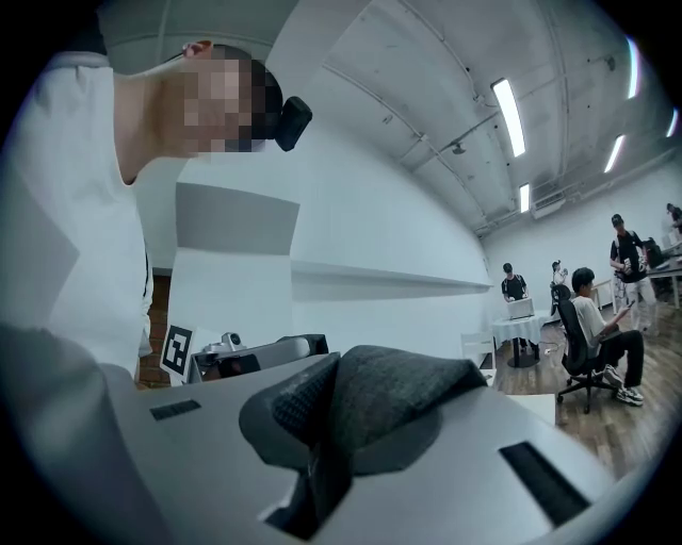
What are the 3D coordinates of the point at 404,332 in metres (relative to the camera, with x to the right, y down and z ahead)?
(0.462, 0.457, 1.131)

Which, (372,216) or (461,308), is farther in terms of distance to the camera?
(461,308)

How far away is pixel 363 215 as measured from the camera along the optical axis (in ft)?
3.394

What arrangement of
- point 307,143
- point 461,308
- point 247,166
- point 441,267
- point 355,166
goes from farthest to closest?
point 461,308 → point 441,267 → point 355,166 → point 307,143 → point 247,166

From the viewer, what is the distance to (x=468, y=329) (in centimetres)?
202.0

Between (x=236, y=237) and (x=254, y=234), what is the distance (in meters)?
0.064

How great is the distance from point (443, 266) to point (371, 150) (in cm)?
151.9

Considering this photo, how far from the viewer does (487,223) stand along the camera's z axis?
348.6 centimetres

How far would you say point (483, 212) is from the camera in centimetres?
297.6

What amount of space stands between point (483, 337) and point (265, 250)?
2.224 metres

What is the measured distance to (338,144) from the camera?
3.948 feet

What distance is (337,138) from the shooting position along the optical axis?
1232mm

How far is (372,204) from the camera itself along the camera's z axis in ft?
3.743

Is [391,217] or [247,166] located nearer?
[247,166]

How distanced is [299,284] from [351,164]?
1071 mm

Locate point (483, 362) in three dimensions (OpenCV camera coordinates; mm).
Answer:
(2734, 1766, 2296)

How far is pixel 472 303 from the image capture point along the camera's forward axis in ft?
8.025
